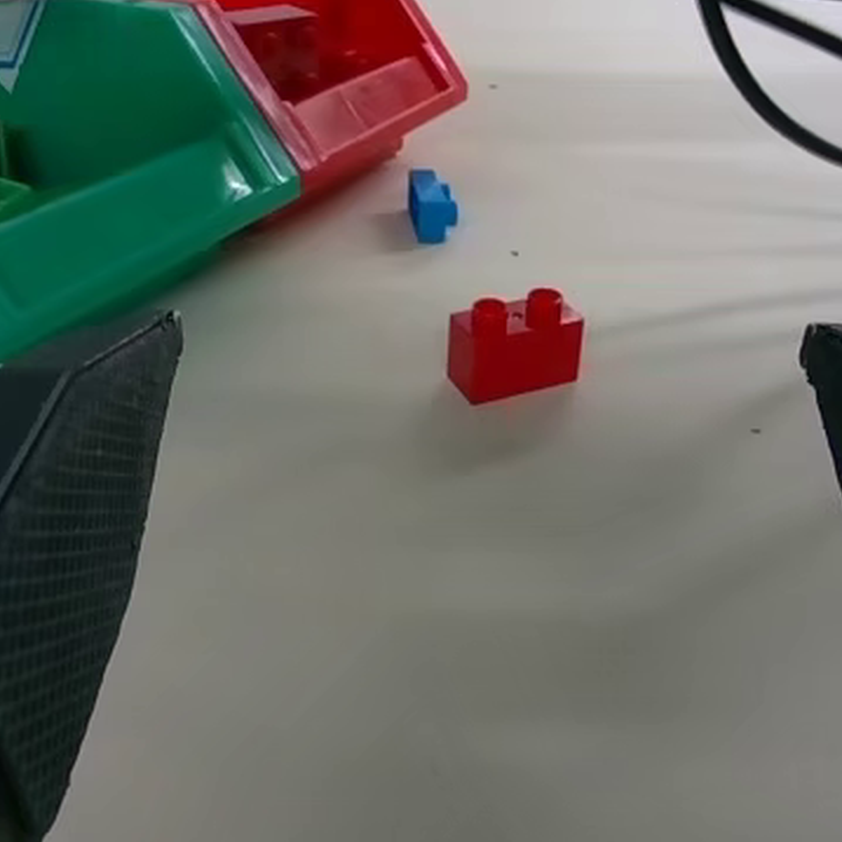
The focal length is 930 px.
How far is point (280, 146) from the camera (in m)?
0.291
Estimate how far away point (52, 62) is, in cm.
30.7
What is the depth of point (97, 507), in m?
0.076
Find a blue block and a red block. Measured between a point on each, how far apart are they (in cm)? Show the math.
Blue block: pixel (428, 205), depth: about 31.9 cm
Red block: pixel (512, 348), depth: about 23.6 cm
Gap in the image plane: about 5.0 cm
Depth gap = 31.9 - 23.6 = 8.3 cm
Straight-line distance = sqrt(gap in the image plane^2 + depth gap^2) = sqrt(5.0^2 + 8.3^2) = 9.7 cm
